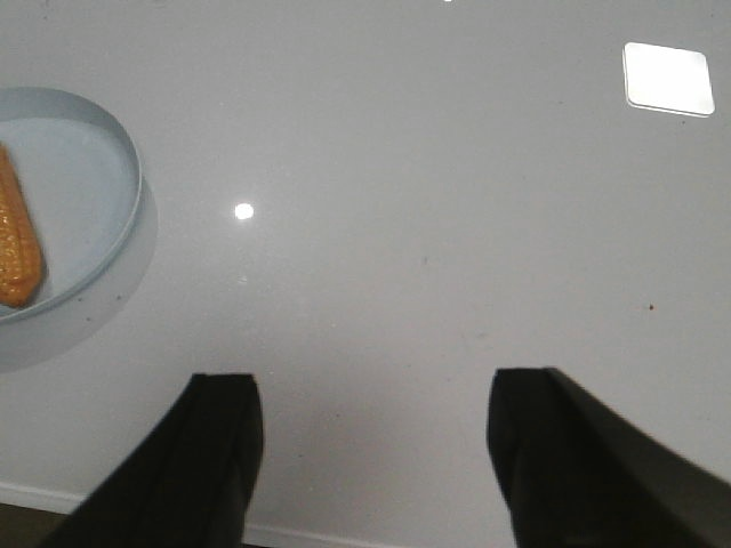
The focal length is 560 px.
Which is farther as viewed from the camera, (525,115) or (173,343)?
(525,115)

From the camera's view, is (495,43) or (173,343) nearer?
(173,343)

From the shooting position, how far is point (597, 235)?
39.9cm

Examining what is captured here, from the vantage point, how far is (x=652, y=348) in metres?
0.362

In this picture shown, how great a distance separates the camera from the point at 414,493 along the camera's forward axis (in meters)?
0.313

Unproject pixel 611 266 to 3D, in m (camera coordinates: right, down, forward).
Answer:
(0.171, 0.004, 0.388)

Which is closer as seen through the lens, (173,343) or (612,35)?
(173,343)

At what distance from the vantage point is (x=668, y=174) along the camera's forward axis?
42.8 centimetres

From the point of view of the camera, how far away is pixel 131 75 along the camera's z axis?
444mm

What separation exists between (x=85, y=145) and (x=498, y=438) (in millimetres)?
398

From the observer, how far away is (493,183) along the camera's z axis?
416mm

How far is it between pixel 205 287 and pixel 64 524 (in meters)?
0.299

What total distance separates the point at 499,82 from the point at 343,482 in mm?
331

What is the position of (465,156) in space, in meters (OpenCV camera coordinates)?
(0.078, -0.078, 0.425)

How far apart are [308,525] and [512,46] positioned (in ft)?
1.326

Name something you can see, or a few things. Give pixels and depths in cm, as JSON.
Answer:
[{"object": "plate", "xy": [109, 200], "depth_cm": 38.9}]

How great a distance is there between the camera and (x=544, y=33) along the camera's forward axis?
49.4cm

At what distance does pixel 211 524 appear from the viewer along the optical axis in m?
0.073
